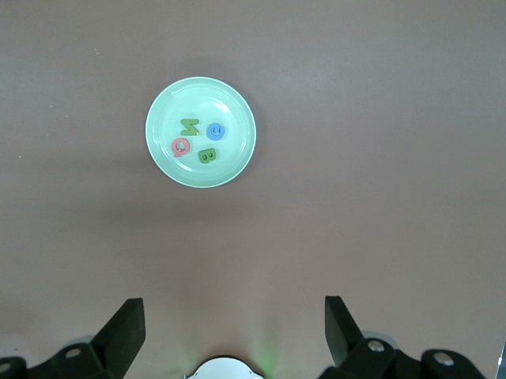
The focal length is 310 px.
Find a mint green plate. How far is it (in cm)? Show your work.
Location: (201, 129)
Endpoints: (161, 93), (240, 171)
Size in pixels = sqrt((240 - 161)^2 + (171 - 93)^2) = 111 px
Real size: about 19.6 cm
Depth = focal length * real size / size in pixels = 310 * 19.6 / 111 = 54.7 cm
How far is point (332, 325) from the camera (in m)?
0.14
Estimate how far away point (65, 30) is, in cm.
52.2
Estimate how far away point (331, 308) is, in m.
0.14
